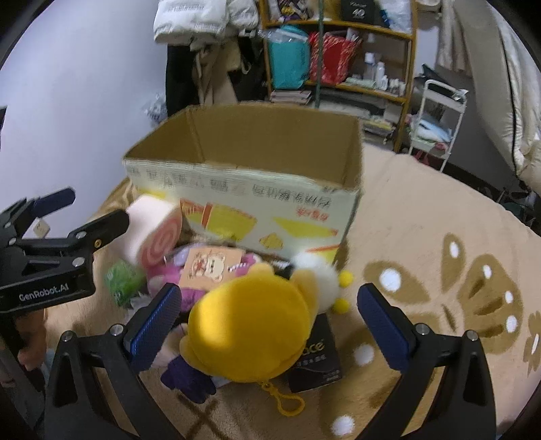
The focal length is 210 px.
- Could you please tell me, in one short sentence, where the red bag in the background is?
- The red bag is on the shelving rack behind the table.
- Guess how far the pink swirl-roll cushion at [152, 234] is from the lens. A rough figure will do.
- 17cm
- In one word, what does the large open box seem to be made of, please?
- Cardboard
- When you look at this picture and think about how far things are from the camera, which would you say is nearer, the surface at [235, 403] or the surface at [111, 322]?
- The surface at [235, 403]
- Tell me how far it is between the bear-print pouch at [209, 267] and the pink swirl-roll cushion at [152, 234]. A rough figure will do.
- 7cm
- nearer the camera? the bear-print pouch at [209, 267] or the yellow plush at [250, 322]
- The yellow plush
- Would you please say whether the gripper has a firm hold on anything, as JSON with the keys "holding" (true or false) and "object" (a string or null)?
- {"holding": false, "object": null}
